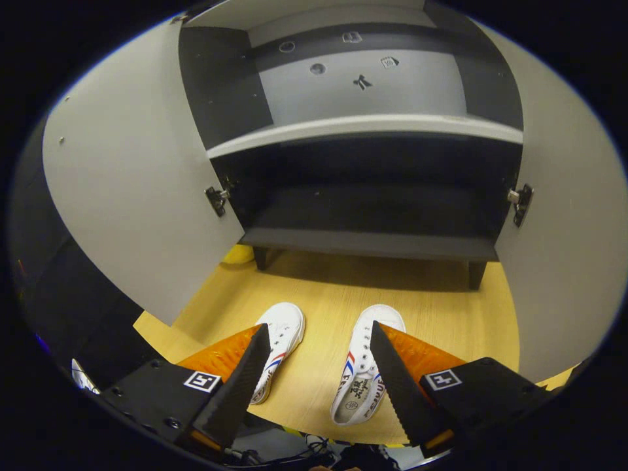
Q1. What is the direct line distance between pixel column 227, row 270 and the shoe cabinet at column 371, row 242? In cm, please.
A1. 33.6

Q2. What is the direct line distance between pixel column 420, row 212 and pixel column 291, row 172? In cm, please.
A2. 35.0

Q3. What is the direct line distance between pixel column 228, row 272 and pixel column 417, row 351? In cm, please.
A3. 43.8

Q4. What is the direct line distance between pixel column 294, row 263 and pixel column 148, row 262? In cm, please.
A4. 29.1

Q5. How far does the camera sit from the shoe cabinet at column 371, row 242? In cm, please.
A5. 29.7

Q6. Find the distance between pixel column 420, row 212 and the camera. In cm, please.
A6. 33.1

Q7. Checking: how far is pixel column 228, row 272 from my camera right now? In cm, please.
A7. 44.6

